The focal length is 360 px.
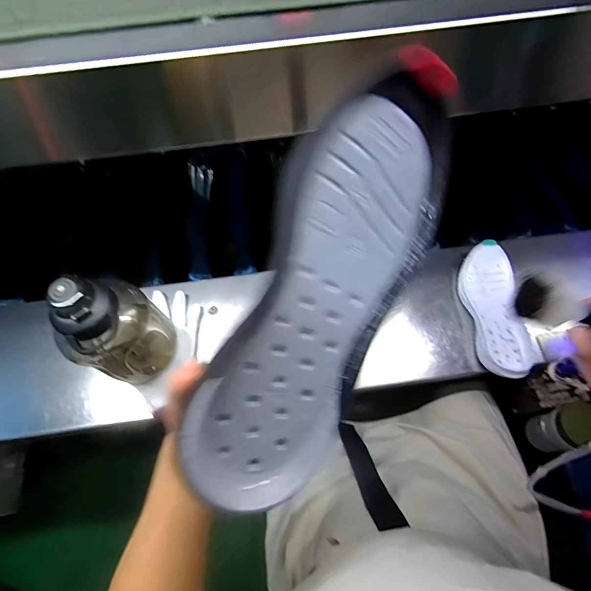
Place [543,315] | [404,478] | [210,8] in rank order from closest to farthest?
[543,315]
[210,8]
[404,478]

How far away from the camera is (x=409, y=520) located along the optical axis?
383 mm

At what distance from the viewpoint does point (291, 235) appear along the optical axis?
259mm

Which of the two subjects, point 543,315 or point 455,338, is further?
point 455,338

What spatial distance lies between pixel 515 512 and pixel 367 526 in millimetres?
234

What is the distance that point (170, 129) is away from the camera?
2.279 ft

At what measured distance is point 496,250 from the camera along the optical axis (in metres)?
0.642

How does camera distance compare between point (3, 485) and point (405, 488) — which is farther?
point (3, 485)

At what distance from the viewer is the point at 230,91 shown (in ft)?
2.480

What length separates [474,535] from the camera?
0.388 meters

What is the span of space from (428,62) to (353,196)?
9.7cm

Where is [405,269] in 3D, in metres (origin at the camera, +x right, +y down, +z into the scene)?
(0.088, -0.021, 0.291)

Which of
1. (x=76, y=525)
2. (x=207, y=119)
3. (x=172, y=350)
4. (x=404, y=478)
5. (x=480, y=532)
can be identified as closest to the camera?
(x=480, y=532)

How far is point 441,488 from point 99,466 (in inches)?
42.34

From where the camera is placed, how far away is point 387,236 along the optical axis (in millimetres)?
290

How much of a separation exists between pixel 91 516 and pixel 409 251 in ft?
4.231

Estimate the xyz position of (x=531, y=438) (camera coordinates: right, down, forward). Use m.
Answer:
(0.447, 0.270, 0.687)

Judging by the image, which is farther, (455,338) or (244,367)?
(455,338)

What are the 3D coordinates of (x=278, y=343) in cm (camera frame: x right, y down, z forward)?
(-1.2, 3.4, 25.9)

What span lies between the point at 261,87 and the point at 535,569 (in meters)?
0.878

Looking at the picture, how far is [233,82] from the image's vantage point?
2.440 feet

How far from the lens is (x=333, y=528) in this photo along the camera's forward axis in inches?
16.52

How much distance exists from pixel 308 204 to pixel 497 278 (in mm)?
518
